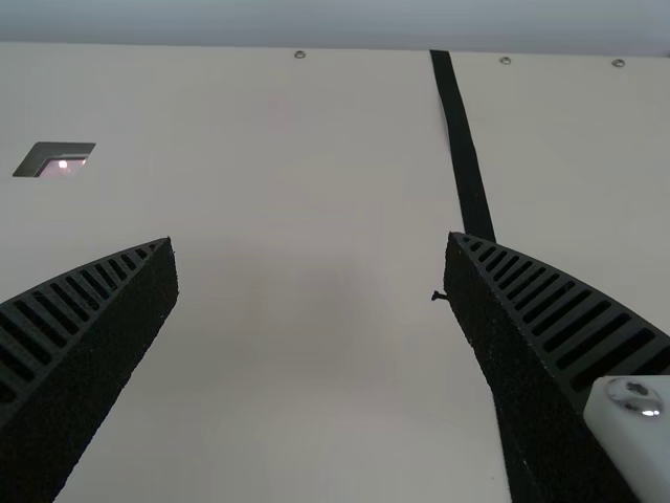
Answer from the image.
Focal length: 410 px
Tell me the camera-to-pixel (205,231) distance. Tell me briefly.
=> Around 13.5 inches.
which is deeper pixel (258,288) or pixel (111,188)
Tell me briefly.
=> My answer is pixel (111,188).
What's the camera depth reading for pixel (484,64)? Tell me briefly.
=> 19.6 inches.
